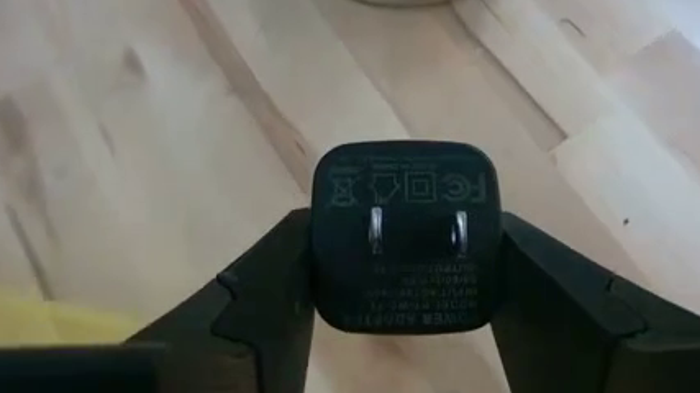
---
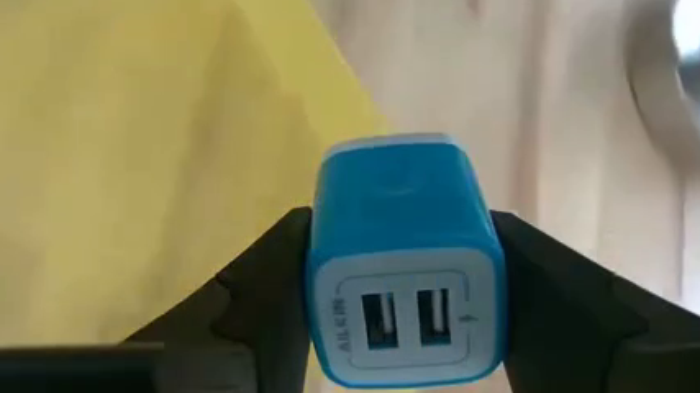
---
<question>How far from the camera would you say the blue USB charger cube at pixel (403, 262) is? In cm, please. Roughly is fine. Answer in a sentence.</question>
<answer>The blue USB charger cube at pixel (403, 262) is at a depth of 8 cm.</answer>
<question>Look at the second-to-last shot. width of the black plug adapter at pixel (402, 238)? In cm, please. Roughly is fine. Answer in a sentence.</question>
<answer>Edge to edge, the black plug adapter at pixel (402, 238) spans 3 cm.</answer>
